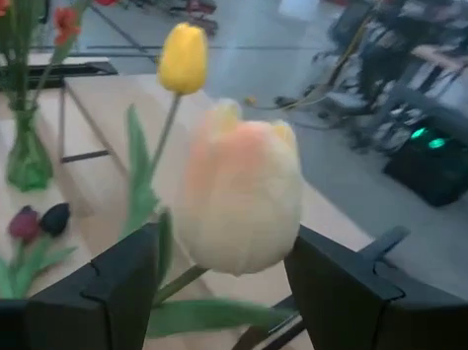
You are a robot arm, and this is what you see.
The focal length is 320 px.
Q: From the camera's perspective, does the hand sit right or left of the maroon tulip at column 24, row 228? Return JSON.
A: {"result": "right"}
Q: Is the black tulip at column 54, row 221 to the right of the yellow tulip at column 182, row 73 or to the left of it, in the image? Return JSON.
A: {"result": "left"}
Q: To get the yellow tulip at column 182, row 73 over to the black tulip at column 54, row 221, would it have to move closer to the camera or farther from the camera? Return JSON.
A: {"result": "farther"}
Q: Which vertical direction in the frame moves the gripper toward the yellow tulip at column 182, row 73? Return JSON.
A: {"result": "up"}
Q: If the camera-carrying gripper advances 180 mm, do the fingertips travel past the point even with the maroon tulip at column 24, row 228? Return JSON.
A: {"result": false}
Q: The yellow tulip at column 182, row 73 won't move. To reach it, does the black tulip at column 54, row 221 go up or down in the image? Return JSON.
A: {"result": "up"}
